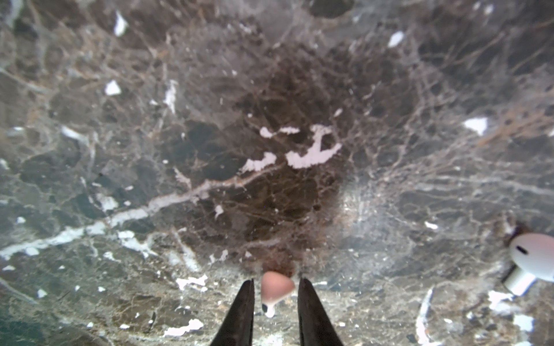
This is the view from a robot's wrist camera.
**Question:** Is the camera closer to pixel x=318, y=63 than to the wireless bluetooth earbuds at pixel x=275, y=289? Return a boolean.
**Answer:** True

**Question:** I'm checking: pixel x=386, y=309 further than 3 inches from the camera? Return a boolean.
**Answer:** True

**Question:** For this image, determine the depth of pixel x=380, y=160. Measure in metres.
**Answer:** Roughly 0.08 metres.

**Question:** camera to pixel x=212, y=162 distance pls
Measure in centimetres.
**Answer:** About 8 centimetres from the camera.

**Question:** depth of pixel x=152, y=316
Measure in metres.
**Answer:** Close to 0.13 metres.

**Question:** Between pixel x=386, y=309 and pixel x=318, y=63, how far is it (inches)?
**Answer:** The distance is about 5 inches.

